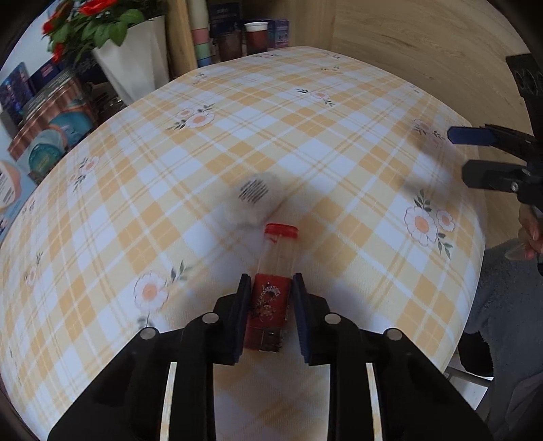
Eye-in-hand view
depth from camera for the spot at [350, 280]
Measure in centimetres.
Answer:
About 13.2 cm.
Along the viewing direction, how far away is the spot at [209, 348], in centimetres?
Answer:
Looks like 6.5 cm.
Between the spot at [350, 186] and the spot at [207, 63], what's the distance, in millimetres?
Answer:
Just about 474 mm.
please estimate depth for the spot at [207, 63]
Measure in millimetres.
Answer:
Depth: 381 mm.
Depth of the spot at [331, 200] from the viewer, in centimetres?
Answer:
That's 16.4 cm.
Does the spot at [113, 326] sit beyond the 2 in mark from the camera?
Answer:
Yes
